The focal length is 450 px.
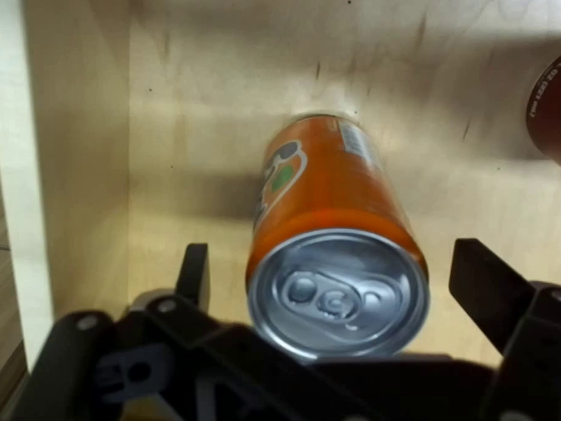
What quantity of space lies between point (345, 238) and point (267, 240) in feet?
0.078

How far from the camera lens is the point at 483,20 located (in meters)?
0.198

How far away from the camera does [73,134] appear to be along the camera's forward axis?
167mm

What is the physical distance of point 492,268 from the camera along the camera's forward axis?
141mm

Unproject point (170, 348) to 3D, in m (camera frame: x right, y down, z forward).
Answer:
(-0.026, 0.033, 0.106)

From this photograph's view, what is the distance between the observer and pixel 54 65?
144mm

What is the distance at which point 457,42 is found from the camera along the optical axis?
202mm

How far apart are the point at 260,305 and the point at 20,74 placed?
0.332 ft

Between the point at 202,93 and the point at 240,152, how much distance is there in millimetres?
34

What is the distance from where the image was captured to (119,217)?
0.235 metres

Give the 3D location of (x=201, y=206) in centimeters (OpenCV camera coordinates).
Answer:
(-4.3, -0.2, 24.5)

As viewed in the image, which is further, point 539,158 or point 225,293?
point 225,293

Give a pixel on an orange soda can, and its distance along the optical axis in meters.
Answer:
[334, 182], 0.150 meters

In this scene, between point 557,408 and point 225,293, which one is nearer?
point 557,408

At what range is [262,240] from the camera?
140mm

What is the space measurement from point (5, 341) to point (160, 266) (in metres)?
0.094

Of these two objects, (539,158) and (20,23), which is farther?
(539,158)

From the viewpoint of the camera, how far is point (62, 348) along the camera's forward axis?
9.5 cm
